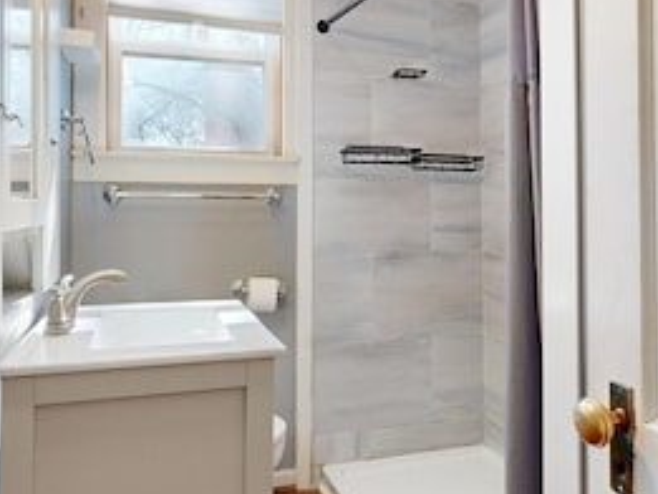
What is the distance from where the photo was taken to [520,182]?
3.95 ft

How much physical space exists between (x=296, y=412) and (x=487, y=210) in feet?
4.24

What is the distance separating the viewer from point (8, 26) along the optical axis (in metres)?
1.30

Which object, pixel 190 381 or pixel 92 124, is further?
pixel 92 124

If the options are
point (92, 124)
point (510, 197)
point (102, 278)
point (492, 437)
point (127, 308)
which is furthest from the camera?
point (492, 437)

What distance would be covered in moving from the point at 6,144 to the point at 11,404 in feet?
1.82

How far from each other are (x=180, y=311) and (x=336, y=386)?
1.02 meters

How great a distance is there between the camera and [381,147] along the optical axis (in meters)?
2.68

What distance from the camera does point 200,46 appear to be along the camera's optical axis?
101 inches

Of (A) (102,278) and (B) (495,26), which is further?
(B) (495,26)

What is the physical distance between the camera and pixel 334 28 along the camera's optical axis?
8.53ft

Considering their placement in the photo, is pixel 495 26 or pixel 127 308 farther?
pixel 495 26

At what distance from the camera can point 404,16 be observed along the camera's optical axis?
2697mm

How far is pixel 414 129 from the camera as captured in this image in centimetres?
276

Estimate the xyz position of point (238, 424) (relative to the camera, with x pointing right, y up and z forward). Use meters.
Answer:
(-0.20, -0.40, 1.40)

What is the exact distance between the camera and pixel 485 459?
2831 mm

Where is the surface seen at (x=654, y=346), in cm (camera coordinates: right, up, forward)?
(39, -12, 72)

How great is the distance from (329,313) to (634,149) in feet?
6.77

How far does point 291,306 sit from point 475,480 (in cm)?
110

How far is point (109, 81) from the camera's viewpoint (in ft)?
8.05

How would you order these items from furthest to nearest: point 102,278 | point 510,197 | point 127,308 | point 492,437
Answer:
point 492,437, point 127,308, point 102,278, point 510,197

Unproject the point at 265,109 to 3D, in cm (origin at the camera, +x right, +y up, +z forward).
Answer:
(-29, 65, 268)

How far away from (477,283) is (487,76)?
3.31 ft
